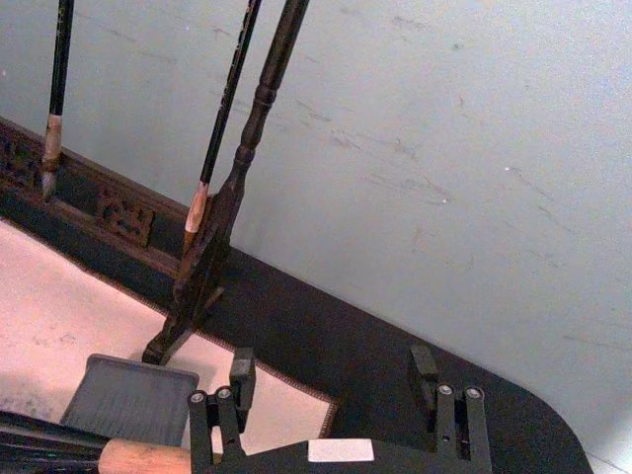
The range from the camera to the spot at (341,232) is 44 cm.
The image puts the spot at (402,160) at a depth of 39 cm.
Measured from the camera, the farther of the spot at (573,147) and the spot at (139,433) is the spot at (573,147).
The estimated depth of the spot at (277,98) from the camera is 40 cm.
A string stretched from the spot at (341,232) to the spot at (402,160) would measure 10 cm.
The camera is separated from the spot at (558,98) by 34 cm.
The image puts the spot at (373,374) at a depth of 36 cm.
